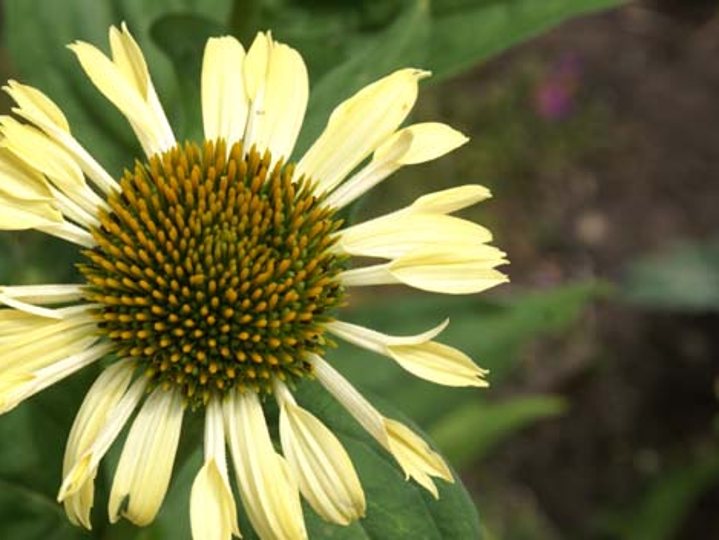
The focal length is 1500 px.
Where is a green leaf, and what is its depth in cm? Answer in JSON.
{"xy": [465, 330], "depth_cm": 27.4}
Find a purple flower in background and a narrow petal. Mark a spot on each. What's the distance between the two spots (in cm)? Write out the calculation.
Purple flower in background: pixel (558, 89), depth ≈ 39.9 cm
Narrow petal: pixel (265, 484), depth ≈ 17.7 cm
Offset across the image ≈ 11.1 cm
Depth offset = 39.9 − 17.7 = 22.2 cm
Straight-line distance = √(offset across the image² + depth offset²) = √(11.1² + 22.2²) = 24.8 cm
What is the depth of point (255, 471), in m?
0.178
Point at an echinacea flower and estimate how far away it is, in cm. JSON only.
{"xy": [213, 284], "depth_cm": 18.7}
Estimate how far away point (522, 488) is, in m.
0.355
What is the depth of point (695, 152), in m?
0.401
